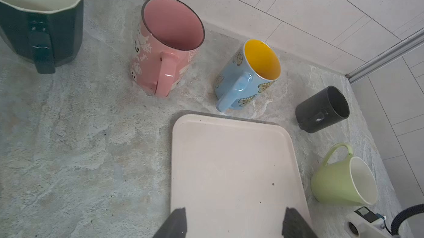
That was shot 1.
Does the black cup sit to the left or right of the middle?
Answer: right
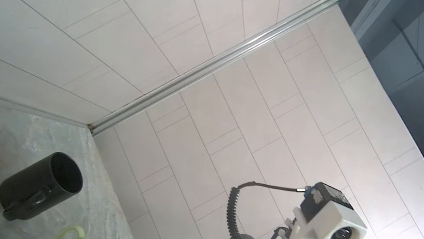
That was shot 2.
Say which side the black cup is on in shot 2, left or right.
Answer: left
